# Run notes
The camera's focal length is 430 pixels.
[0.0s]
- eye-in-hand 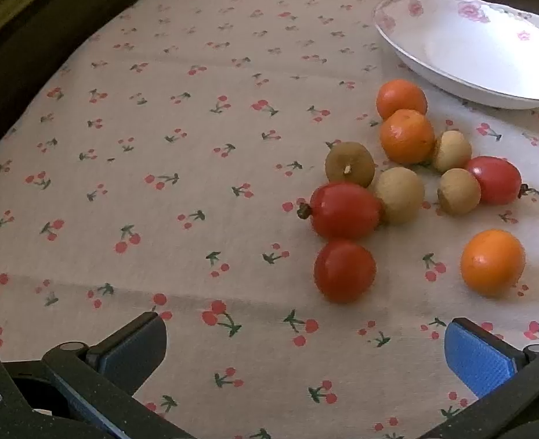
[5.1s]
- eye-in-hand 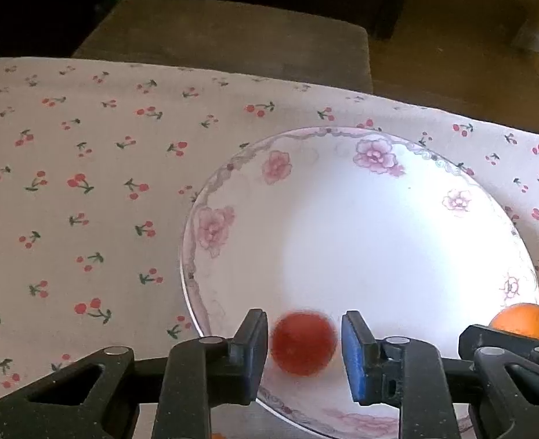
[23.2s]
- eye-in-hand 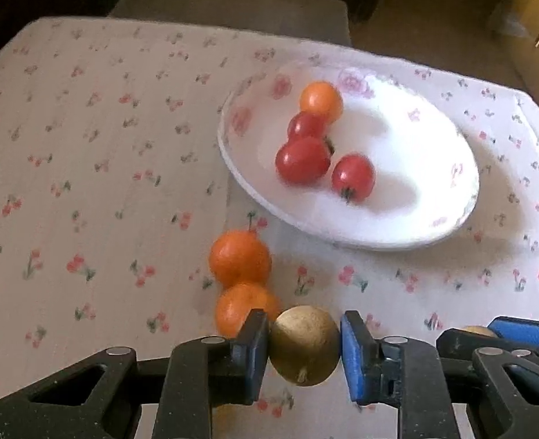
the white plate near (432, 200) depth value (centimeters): 29
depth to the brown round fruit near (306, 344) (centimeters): 14
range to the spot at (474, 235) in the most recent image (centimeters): 29
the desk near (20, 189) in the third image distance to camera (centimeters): 25
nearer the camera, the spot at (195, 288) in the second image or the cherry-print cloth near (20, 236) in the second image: spot at (195, 288) in the second image
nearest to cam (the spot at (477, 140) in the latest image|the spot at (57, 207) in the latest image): spot at (57, 207) in the latest image
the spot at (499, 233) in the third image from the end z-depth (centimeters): 19
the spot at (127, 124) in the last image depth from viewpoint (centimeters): 31
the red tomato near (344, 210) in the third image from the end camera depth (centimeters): 21
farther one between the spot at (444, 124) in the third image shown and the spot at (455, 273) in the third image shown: spot at (444, 124) in the third image shown
